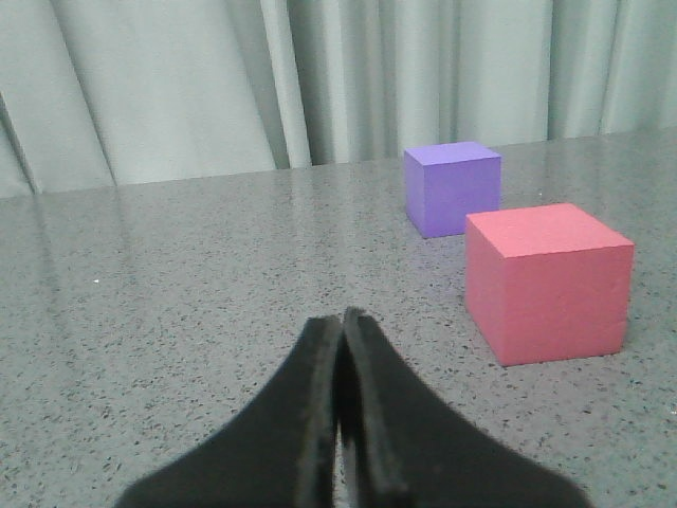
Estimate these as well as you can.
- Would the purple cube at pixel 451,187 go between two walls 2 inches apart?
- no
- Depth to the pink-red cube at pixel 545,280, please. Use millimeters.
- That's 237 millimeters.
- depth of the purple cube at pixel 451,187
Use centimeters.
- I'd estimate 39.3 centimeters.
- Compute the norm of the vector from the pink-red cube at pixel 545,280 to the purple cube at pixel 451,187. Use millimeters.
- It comes to 166 millimeters.
